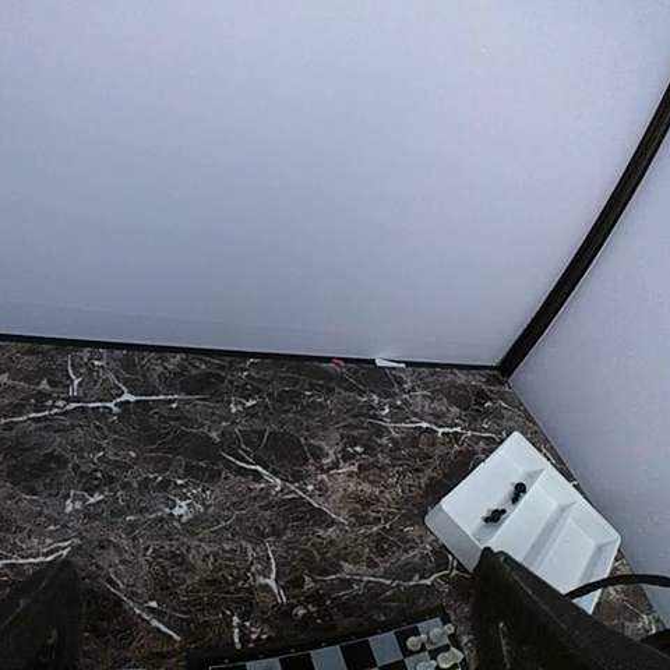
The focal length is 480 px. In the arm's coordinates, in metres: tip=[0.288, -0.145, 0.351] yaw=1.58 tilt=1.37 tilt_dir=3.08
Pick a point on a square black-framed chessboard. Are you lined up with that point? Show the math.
Square black-framed chessboard: at (380, 648)
Spot straight below the gripper: below the picture
Offset right in the picture ≈ 0.224 m
Offset up in the picture ≈ 0.095 m
Picture right, in the arm's axes = (cos(yaw), sin(yaw)) = (cos(1.58), sin(1.58)) = (-0.009, 1.000)
Picture up, in the arm's axes = (-sin(yaw), cos(yaw)) = (-1.000, -0.009)
Move = offset right × picture right + offset up × picture up = 0.224 × (-0.009, 1.000) + 0.095 × (-1.000, -0.009) = (-0.097, 0.223) m
Goal = tip + move = (0.288, -0.145) + (-0.097, 0.223) = (0.191, 0.078) m
Length of the move = √((-0.097)² + 0.223²) = 0.243 m
Lined up (within 0.02 m)? 0.243 ≥ 0.02, so no
